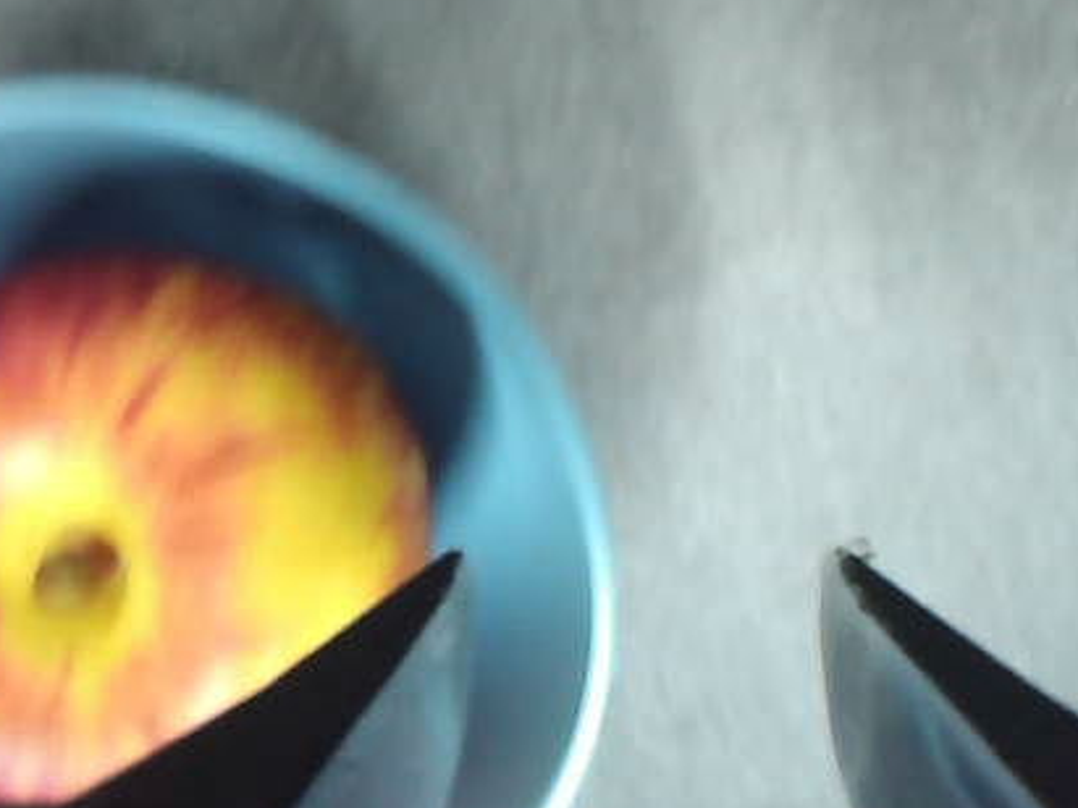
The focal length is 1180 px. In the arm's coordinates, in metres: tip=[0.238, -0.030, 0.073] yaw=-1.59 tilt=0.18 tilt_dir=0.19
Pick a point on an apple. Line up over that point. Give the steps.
Apple: pixel (98, 515)
Where the gripper would land: (668, 426)
Error right in the picture ≈ -0.065 m
Error up in the picture ≈ 0.005 m (measured in the arm's xy plane; from this camera angle, the point appears below the landing spot)
Picture right, in the arm's axes = (cos(yaw), sin(yaw)) = (cos(-1.59), sin(-1.59)) = (-0.019, -1.000)
Picture up, in the arm's axes = (-sin(yaw), cos(yaw)) = (1.000, -0.019)
Move = error right · picture right + error up · picture up = -0.065 · (-0.019, -1.000) + 0.005 · (1.000, -0.019) = (0.006, 0.065) m
Target = tip + move = (0.238, -0.030) + (0.006, 0.065) = (0.244, 0.035) m
Distance to move = √(0.006² + 0.065²) = 0.065 m
Lined up to begin with (within 0.02 m)? 0.065 ≥ 0.02, so no
